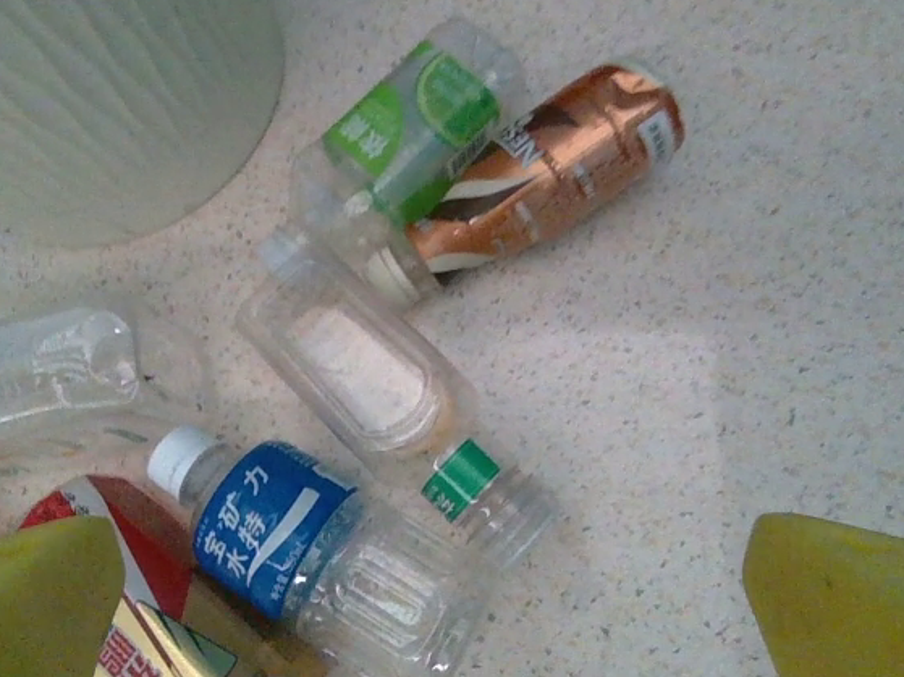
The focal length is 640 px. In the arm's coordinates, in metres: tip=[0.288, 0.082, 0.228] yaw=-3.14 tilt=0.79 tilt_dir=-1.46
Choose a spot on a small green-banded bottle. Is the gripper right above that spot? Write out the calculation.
Small green-banded bottle: at (476, 483)
Going straight down, the gripper lands at: (478, 534)
Offset right in the picture ~ 0.000 m
Offset up in the picture ~ 0.020 m
Picture right, in the arm's axes = (cos(yaw), sin(yaw)) = (cos(-3.14), sin(-3.14)) = (-1.000, -0.002)
Picture up, in the arm's axes = (-sin(yaw), cos(yaw)) = (0.002, -1.000)
Move = offset right * picture right + offset up * picture up = 0.000 * (-1.000, -0.002) + 0.020 * (0.002, -1.000) = (0.000, -0.020) m
New position = tip + move = (0.288, 0.082) + (0.000, -0.020) = (0.288, 0.062) m
Distance to move = sqrt(0.000**2 + (-0.020)**2) = 0.02000 m
Lined up (within 0.02 m)? 0.02000 >= 0.02, so no
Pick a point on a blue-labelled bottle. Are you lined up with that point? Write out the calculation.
Blue-labelled bottle: at (291, 538)
Going straight down, the gripper lands at: (478, 534)
Offset right in the picture ~ -0.072 m
Offset up in the picture ~ -0.001 m
Picture right, in the arm's axes = (cos(yaw), sin(yaw)) = (cos(-3.14), sin(-3.14)) = (-1.000, -0.002)
Picture up, in the arm's axes = (-sin(yaw), cos(yaw)) = (0.002, -1.000)
Move = offset right * picture right + offset up * picture up = -0.072 * (-1.000, -0.002) + (-0.001) * (0.002, -1.000) = (0.072, 0.001) m
New position = tip + move = (0.288, 0.082) + (0.072, 0.001) = (0.360, 0.083) m
Distance to move = sqrt(0.072**2 + 0.001**2) = 0.072 m
Lined up (within 0.02 m)? 0.072 >= 0.02, so no
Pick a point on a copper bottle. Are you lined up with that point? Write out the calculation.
Copper bottle: at (565, 160)
Going straight down, the gripper lands at: (478, 534)
Offset right in the picture ~ 0.045 m
Offset up in the picture ~ 0.159 m
Picture right, in the arm's axes = (cos(yaw), sin(yaw)) = (cos(-3.14), sin(-3.14)) = (-1.000, -0.002)
Picture up, in the arm's axes = (-sin(yaw), cos(yaw)) = (0.002, -1.000)
Move = offset right * picture right + offset up * picture up = 0.045 * (-1.000, -0.002) + 0.159 * (0.002, -1.000) = (-0.045, -0.159) m
New position = tip + move = (0.288, 0.082) + (-0.045, -0.159) = (0.243, -0.077) m
Distance to move = sqrt((-0.045)**2 + (-0.159)**2) = 0.165 m
Lined up (within 0.02 m)? 0.165 >= 0.02, so no
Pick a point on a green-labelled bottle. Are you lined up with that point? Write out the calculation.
Green-labelled bottle: at (411, 130)
Going straight down, the gripper lands at: (478, 534)
Offset right in the picture ~ -0.026 m
Offset up in the picture ~ 0.182 m
Picture right, in the arm's axes = (cos(yaw), sin(yaw)) = (cos(-3.14), sin(-3.14)) = (-1.000, -0.002)
Picture up, in the arm's axes = (-sin(yaw), cos(yaw)) = (0.002, -1.000)
Move = offset right * picture right + offset up * picture up = -0.026 * (-1.000, -0.002) + 0.182 * (0.002, -1.000) = (0.026, -0.182) m
New position = tip + move = (0.288, 0.082) + (0.026, -0.182) = (0.314, -0.100) m
Distance to move = sqrt(0.026**2 + (-0.182)**2) = 0.184 m
Lined up (within 0.02 m)? 0.184 >= 0.02, so no
